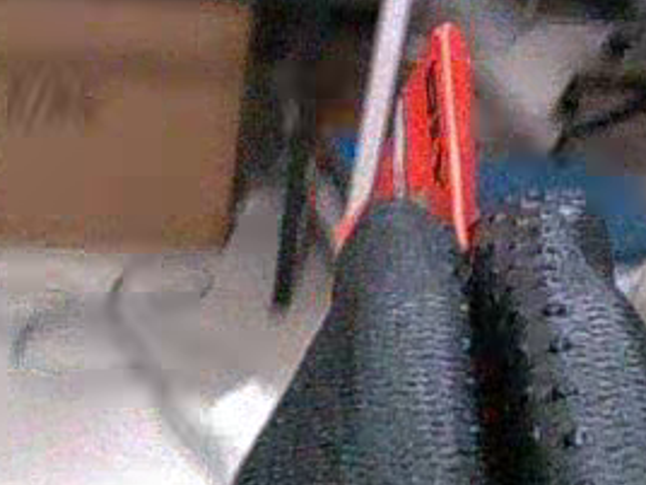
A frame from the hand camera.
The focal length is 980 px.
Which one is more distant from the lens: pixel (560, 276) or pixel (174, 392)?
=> pixel (174, 392)
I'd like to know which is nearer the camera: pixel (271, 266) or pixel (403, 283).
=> pixel (403, 283)
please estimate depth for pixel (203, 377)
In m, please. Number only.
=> 1.30
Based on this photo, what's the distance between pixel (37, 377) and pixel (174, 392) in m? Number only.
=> 0.17
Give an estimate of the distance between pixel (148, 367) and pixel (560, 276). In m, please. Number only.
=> 1.26
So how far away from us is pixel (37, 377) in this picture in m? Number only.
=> 1.26
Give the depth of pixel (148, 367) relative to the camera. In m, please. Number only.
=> 1.30
